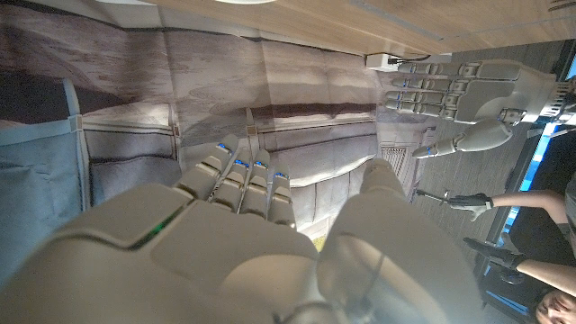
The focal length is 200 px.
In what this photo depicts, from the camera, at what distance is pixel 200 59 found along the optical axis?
1.555ft

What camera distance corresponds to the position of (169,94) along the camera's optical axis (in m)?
0.46

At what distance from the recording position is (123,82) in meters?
0.41

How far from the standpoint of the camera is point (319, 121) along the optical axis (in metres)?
0.65

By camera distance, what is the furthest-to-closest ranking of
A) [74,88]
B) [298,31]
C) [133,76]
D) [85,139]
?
[298,31], [133,76], [85,139], [74,88]

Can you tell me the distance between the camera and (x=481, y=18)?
405 mm

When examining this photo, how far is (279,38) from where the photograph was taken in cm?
56.2

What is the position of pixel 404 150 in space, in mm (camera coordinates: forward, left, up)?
(986, -595, 73)

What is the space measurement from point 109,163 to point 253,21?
0.43 meters

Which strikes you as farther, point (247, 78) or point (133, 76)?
point (247, 78)

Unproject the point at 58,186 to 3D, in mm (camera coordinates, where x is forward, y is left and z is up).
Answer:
(348, 393, -32)

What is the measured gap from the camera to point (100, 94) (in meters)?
0.38

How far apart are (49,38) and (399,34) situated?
716 millimetres

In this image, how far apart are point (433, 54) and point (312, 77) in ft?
1.56

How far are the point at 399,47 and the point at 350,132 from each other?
0.29m

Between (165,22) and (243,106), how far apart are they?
0.751 ft

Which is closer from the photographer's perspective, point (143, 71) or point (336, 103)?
point (143, 71)

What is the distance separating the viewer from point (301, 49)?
0.60m

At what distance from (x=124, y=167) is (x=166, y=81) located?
0.652ft

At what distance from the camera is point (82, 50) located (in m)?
0.34

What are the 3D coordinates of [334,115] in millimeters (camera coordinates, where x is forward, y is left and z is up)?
(683, -172, 162)

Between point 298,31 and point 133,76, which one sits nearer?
point 133,76

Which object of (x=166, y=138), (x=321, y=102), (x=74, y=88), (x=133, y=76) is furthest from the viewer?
(x=321, y=102)
